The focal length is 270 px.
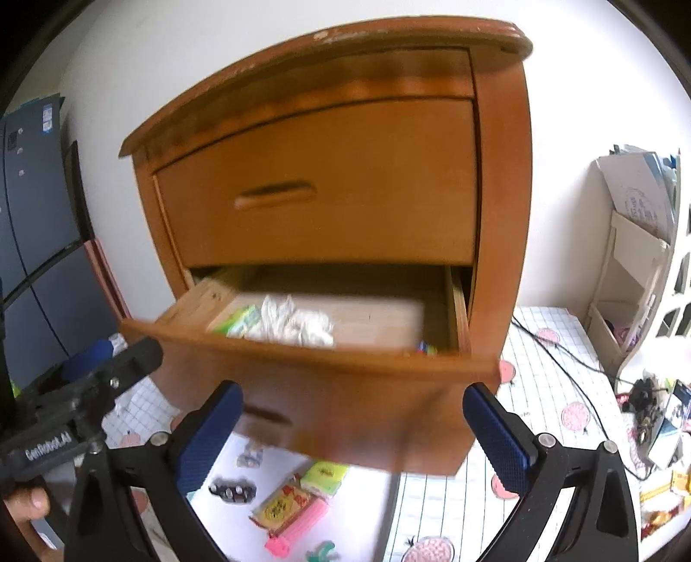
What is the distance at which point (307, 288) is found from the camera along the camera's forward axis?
42.9cm

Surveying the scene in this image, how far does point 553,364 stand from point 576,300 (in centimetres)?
28.0

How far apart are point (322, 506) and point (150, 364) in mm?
285

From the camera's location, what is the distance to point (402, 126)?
6.88 inches

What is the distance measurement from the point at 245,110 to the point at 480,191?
22.6 cm

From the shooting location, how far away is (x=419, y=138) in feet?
0.581

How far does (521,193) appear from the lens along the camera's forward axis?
0.170 metres

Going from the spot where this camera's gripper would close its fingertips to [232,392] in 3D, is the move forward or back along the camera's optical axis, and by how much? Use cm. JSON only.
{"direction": "back", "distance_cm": 3.1}

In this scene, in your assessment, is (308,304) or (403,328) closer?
(403,328)

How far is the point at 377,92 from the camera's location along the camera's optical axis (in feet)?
0.530

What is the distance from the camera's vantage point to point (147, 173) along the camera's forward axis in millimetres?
250

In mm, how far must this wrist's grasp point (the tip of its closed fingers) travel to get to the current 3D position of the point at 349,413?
53

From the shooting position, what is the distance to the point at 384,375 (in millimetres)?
139

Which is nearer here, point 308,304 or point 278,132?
point 278,132

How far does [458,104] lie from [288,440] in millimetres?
328

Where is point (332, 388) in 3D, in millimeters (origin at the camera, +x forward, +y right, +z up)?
(158, -10, -52)

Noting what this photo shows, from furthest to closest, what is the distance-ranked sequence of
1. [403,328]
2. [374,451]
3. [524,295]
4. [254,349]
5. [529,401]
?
[524,295] > [529,401] > [403,328] > [374,451] > [254,349]

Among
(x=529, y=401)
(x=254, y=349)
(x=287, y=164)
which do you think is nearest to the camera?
(x=254, y=349)

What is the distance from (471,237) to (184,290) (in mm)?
386

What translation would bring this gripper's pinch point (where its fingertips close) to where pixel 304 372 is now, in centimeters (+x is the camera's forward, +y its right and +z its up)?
(2.7, -2.8, -0.5)

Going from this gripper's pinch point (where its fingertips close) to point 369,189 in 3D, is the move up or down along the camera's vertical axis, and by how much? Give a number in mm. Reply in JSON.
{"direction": "up", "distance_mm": 136}

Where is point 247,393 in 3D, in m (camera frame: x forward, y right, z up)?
(0.194, -0.082, -0.072)

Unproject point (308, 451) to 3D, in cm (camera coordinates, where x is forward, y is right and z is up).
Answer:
(22.7, -4.0, -14.2)

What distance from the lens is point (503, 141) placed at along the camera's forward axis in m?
0.152

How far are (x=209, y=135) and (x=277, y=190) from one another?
4.21 inches

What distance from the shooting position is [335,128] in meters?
0.189
